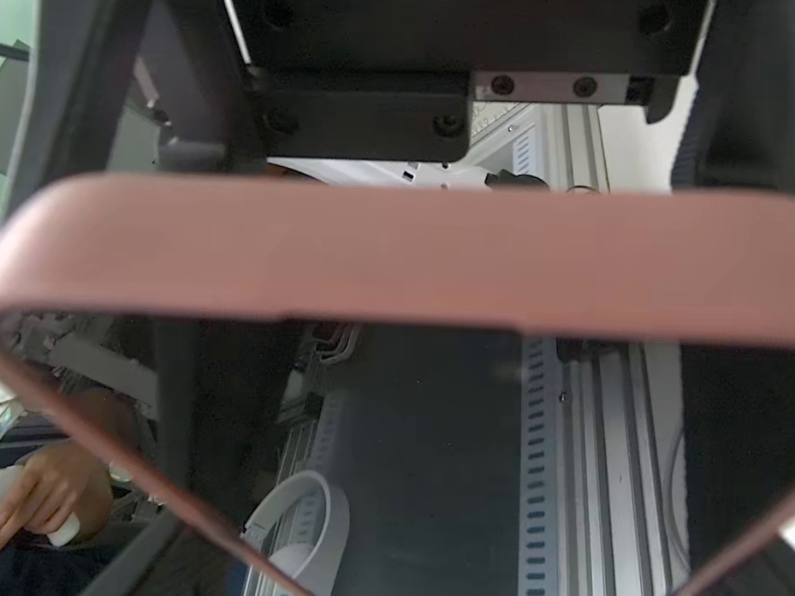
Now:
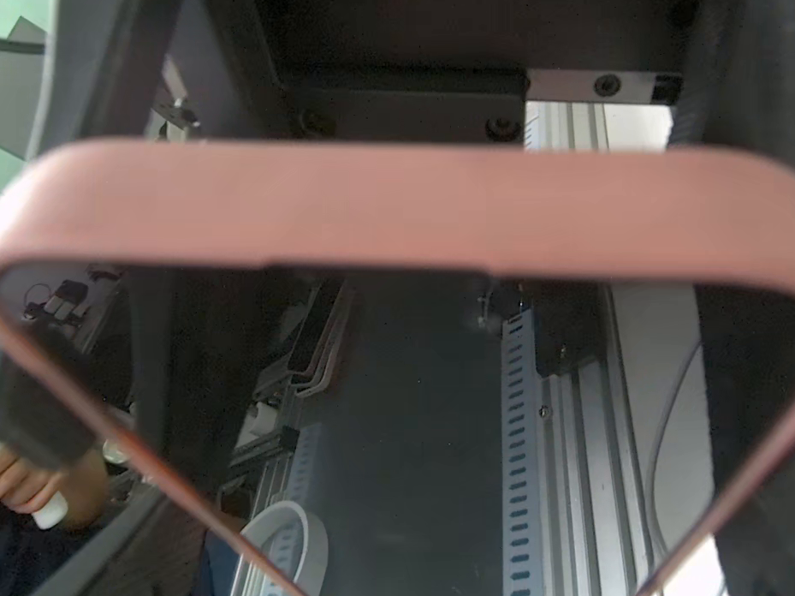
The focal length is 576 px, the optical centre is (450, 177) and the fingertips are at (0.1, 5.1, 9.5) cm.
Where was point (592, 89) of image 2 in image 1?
[572, 90]
